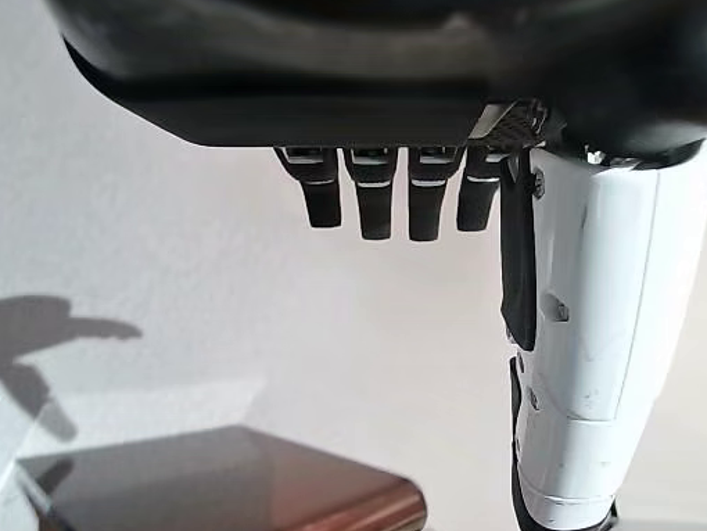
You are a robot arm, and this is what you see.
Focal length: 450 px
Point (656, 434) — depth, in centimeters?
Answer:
136.6 cm.
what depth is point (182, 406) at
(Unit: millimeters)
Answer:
636 mm.
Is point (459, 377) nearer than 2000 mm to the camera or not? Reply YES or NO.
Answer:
YES.
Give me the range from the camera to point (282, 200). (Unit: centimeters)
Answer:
82.4 cm.
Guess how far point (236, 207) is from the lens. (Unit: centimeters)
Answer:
75.9 cm.
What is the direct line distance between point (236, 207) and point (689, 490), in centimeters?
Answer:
162.8 cm.
